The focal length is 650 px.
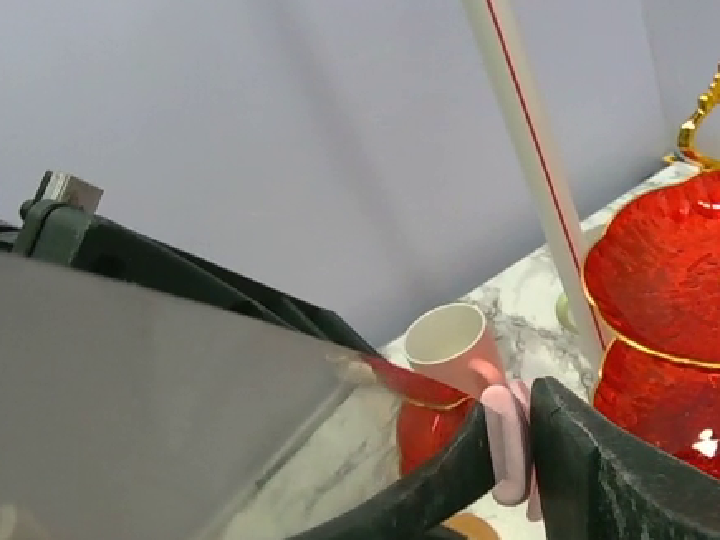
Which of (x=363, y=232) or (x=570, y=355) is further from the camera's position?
(x=363, y=232)

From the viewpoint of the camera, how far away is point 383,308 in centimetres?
83.8

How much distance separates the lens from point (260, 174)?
2.398 ft

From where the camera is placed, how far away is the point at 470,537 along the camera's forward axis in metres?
0.520

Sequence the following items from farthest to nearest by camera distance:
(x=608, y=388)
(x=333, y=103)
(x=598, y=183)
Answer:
(x=598, y=183) > (x=333, y=103) > (x=608, y=388)

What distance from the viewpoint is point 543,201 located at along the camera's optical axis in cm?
41.3

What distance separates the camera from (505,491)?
0.393 ft

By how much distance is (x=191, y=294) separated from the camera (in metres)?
0.153

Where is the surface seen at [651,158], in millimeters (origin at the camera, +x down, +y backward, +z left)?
(-158, -886, -411)

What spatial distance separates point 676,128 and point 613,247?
1.983 ft

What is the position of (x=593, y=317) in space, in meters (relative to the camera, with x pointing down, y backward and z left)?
(0.034, -0.459, -0.171)

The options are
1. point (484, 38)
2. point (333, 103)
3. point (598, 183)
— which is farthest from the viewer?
point (598, 183)

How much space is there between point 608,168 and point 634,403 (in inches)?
21.46

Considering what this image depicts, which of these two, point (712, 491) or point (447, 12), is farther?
point (447, 12)

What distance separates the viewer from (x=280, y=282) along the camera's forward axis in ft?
2.561

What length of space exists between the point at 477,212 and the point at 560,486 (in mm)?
742

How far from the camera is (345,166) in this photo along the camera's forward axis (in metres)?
0.756

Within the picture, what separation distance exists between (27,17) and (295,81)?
0.806 ft

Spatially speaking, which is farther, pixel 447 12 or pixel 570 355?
pixel 447 12

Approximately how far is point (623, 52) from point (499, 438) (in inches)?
32.26

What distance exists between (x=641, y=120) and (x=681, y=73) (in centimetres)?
8.0

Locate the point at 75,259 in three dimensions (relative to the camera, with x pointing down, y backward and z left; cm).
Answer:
(-0.2, -13.6, 5.7)

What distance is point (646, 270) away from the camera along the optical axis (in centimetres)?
34.9
